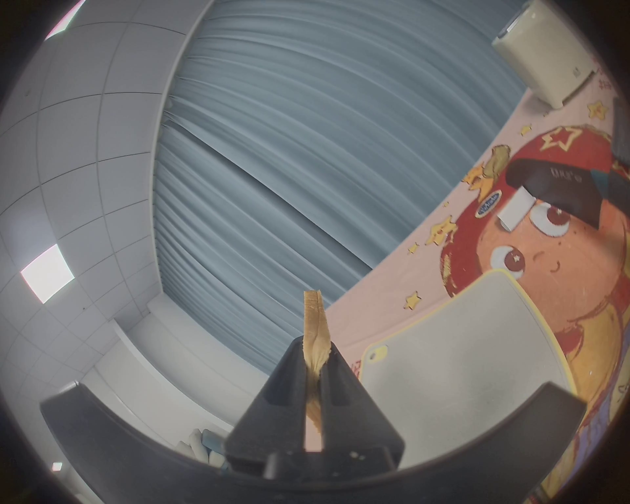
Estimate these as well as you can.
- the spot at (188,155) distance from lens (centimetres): 111.2
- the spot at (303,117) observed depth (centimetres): 77.4
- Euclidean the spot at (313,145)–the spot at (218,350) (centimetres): 347.2
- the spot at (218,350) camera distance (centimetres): 261.4
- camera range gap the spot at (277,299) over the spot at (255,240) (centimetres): 23.5
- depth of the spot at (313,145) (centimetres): 85.4
